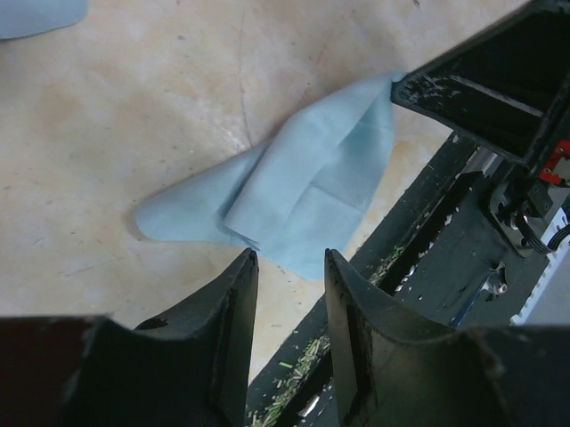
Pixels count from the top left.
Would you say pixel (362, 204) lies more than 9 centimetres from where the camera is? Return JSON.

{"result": true}

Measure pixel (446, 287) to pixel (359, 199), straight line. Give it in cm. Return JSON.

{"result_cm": 10.7}

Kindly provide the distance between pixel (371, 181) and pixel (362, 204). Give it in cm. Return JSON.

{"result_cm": 1.5}

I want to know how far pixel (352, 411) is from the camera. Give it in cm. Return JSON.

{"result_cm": 8.0}

